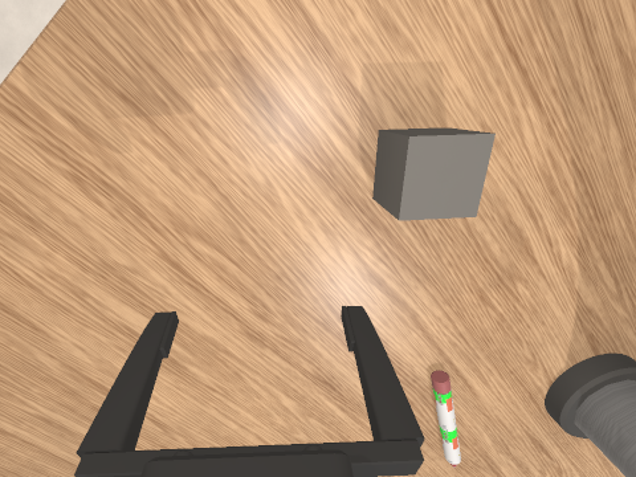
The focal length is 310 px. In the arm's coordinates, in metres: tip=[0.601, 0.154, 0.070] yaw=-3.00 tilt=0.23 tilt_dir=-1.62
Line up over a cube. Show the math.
Cube: pixel (431, 172)
Where the gripper would land: (260, 238)
Gap right in the picture ≈ 0.090 m
Gap up in the picture ≈ 0.050 m
Picture right, in the arm's axes = (cos(yaw), sin(yaw)) = (cos(-3.00), sin(-3.00)) = (-0.990, -0.141)
Picture up, in the arm's axes = (-sin(yaw), cos(yaw)) = (0.141, -0.990)
Move = gap right × picture right + gap up × picture up = 0.090 × (-0.990, -0.141) + 0.050 × (0.141, -0.990) = (-0.082, -0.062) m
New position = tip + move = (0.601, 0.154) + (-0.082, -0.062) = (0.519, 0.092) m
Distance to move = √((-0.082)² + (-0.062)²) = 0.103 m
Lined up before moving (within 0.02 m)? 0.103 ≥ 0.02, so no
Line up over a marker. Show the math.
Marker: pixel (445, 416)
Where the gripper would land: (260, 238)
Gap right in the picture ≈ 0.157 m
Gap up in the picture ≈ -0.176 m
Picture right, in the arm's axes = (cos(yaw), sin(yaw)) = (cos(-3.00), sin(-3.00)) = (-0.990, -0.141)
Picture up, in the arm's axes = (-sin(yaw), cos(yaw)) = (0.141, -0.990)
Move = gap right × picture right + gap up × picture up = 0.157 × (-0.990, -0.141) + (-0.176) × (0.141, -0.990) = (-0.180, 0.152) m
New position = tip + move = (0.601, 0.154) + (-0.180, 0.152) = (0.421, 0.306) m
Distance to move = √((-0.180)² + 0.152²) = 0.236 m
Lined up before moving (within 0.02 m)? 0.236 ≥ 0.02, so no
